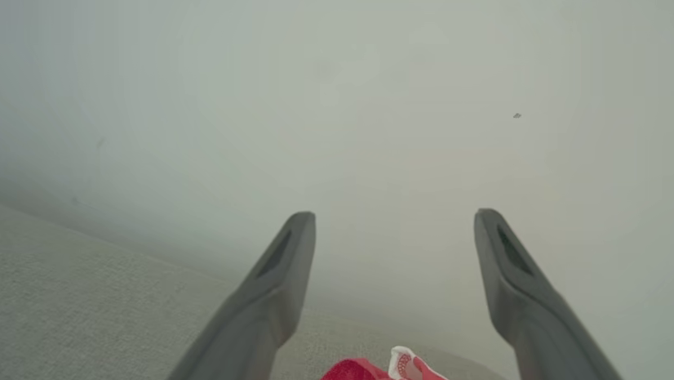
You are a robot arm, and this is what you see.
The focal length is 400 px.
* **distance between pixel <521, 107> and pixel <116, 271> (cm):** 38
* **distance between pixel <617, 290> and pixel <464, 136> (cm):** 26
* **distance between pixel <175, 318> and pixel <86, 370> (cm):** 7
